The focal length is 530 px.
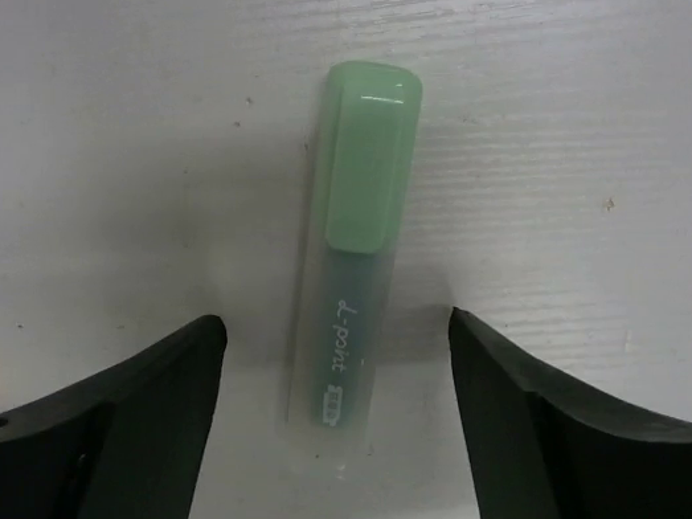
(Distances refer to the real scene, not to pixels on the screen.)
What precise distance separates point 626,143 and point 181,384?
0.13 m

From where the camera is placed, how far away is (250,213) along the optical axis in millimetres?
145

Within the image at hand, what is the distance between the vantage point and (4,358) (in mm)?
157

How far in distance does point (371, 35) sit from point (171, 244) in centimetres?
7.8

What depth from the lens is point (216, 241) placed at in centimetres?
14.7

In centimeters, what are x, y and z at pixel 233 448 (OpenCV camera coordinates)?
(-3.6, 6.0, 16.7)

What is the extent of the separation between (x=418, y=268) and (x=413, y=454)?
6.4 cm

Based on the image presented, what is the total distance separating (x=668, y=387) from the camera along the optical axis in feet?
0.53

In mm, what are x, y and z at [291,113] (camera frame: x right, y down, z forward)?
(-14, -38, 137)

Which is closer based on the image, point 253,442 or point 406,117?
point 406,117

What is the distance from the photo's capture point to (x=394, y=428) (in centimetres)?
16.6

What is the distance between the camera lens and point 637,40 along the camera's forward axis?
13.2cm

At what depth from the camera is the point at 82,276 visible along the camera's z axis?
0.15 m

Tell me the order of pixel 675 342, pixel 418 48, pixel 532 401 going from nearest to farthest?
pixel 532 401 → pixel 418 48 → pixel 675 342

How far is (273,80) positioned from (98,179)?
0.179 feet

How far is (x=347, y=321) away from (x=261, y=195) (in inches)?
1.65

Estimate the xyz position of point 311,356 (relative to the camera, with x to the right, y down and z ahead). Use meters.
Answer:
(-0.010, 0.028, 0.153)

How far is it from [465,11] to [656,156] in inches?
2.60

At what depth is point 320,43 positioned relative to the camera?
5.18 inches

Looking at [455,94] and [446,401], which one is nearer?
[455,94]

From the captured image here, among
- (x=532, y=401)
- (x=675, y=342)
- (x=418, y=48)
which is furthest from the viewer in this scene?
(x=675, y=342)

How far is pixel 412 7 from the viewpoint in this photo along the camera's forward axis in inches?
5.08

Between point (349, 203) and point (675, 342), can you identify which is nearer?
point (349, 203)
